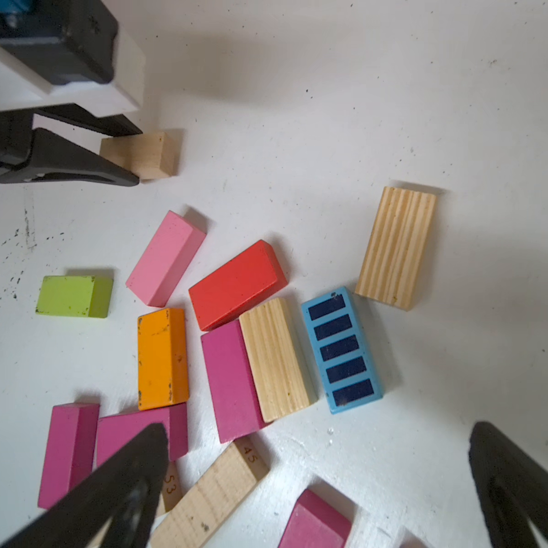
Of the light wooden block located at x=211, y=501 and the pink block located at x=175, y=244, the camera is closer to the light wooden block.
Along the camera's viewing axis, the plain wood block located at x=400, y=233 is 17 centimeters out.
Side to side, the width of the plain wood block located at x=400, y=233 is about 3 centimeters.
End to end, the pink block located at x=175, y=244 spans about 6 centimeters.
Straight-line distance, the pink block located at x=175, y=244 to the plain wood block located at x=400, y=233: 15 centimeters.
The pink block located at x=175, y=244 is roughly 3 centimeters across.
